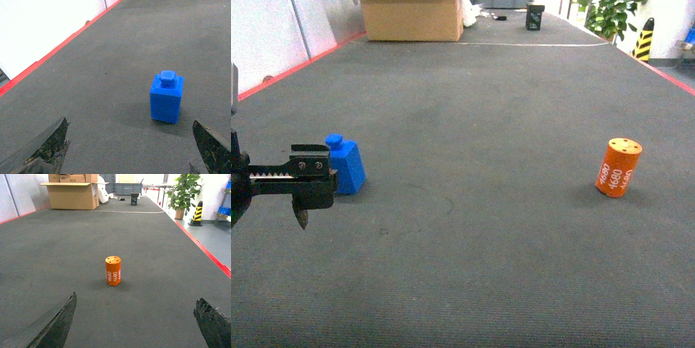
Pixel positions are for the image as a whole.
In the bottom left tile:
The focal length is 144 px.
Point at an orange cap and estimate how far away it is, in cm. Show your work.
Position in the image: (113, 270)
Edges: (113, 256), (113, 285)
Size in pixels = 285 - 256 = 29 px
True size ≈ 9.1 cm
Depth = focal length × true size / size in pixels = 144 × 9.1 / 29 = 45.2 cm
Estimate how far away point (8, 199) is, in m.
1.136
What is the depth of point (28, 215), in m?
1.291
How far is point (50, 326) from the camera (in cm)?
7.0
